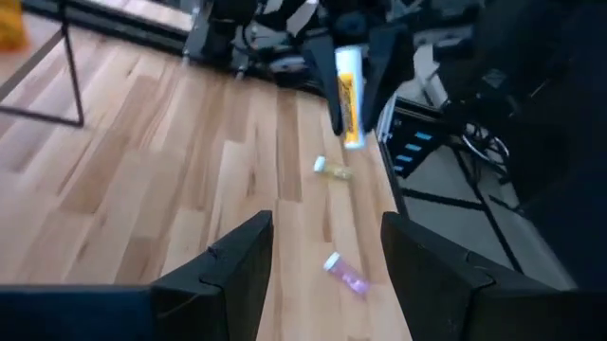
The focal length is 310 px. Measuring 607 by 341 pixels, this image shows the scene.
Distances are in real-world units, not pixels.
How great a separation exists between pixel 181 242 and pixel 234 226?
0.070 metres

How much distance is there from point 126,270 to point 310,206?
0.258 m

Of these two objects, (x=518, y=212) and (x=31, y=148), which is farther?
(x=518, y=212)

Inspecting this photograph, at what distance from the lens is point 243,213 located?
432mm

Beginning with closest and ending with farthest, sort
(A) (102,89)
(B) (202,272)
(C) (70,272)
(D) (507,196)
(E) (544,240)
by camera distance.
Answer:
(B) (202,272) < (C) (70,272) < (A) (102,89) < (E) (544,240) < (D) (507,196)

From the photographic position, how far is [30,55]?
11.36 inches

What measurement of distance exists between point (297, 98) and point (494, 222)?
6.246 feet

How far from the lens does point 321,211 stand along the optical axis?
485 mm

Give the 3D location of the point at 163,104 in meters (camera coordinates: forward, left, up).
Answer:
(0.512, 0.238, 0.115)

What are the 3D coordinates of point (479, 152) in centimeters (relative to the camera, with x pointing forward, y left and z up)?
(239.1, -136.1, 16.6)

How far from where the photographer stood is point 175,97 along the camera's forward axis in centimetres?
53.4

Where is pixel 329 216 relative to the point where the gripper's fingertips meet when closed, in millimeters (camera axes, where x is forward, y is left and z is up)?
(374, -28, -49)

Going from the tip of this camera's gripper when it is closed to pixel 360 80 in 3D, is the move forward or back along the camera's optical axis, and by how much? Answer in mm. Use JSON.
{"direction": "forward", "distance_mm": 118}

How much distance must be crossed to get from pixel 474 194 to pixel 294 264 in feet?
6.841

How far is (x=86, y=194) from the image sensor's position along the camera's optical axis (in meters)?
0.371

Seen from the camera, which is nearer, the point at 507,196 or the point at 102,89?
the point at 102,89

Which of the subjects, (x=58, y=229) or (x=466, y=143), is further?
(x=466, y=143)

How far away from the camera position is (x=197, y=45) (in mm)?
612

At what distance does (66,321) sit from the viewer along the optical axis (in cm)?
3.4

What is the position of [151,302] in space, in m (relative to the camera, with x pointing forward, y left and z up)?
(0.034, 0.017, -0.014)

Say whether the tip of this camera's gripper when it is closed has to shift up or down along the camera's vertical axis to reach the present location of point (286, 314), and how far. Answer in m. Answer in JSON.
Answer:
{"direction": "down", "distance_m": 0.149}

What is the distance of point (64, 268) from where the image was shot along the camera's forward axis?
0.314m

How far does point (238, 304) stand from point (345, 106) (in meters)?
0.191

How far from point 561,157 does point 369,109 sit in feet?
7.900

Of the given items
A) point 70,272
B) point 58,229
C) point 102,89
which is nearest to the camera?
point 70,272

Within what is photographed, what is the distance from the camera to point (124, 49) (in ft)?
1.863

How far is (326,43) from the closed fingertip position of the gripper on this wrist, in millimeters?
187
